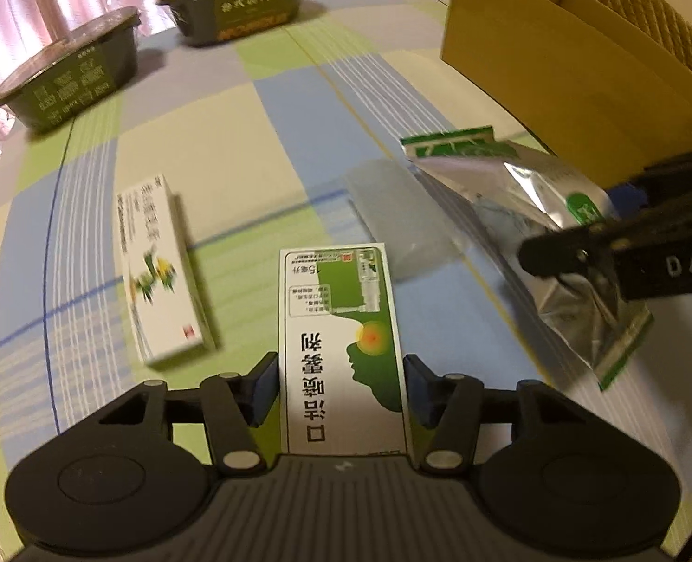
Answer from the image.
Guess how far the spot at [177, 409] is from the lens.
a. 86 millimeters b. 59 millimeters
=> a.
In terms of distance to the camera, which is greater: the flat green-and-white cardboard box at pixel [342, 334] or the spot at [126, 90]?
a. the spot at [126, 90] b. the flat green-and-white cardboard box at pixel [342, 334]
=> a.
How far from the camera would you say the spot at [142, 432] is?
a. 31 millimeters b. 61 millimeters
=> b.
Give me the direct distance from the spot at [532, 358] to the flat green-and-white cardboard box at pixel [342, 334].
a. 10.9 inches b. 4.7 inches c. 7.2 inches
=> b.
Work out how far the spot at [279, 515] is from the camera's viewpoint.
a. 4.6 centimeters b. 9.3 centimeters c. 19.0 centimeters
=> a.
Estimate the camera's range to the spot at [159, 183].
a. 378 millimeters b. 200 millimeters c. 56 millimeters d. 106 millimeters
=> b.
